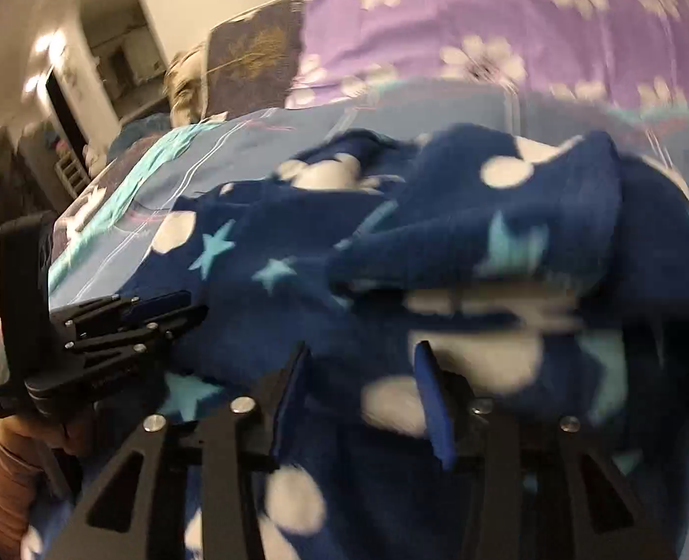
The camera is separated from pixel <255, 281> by 0.176 metres.
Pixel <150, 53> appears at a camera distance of 2.307 metres.
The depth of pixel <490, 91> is 0.421 metres.
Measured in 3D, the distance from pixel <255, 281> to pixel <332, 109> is 0.579 metres.
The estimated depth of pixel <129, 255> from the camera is 0.423 metres.
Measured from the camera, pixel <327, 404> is 0.123 metres away.
